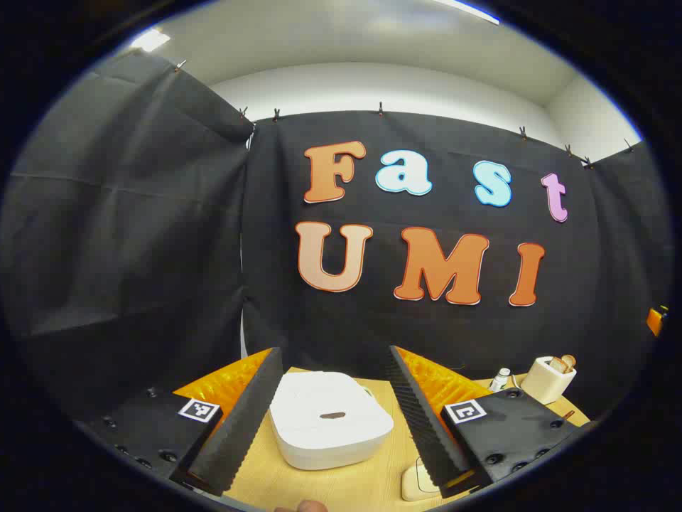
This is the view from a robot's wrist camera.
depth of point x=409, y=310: 82.5 cm.
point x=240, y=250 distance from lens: 97.3 cm.
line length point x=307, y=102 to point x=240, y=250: 96.7 cm.
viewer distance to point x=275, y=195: 96.1 cm.
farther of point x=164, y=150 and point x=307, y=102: Point x=307, y=102.
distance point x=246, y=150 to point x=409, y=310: 113.2 cm.
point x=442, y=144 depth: 81.4 cm.
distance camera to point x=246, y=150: 96.5 cm.
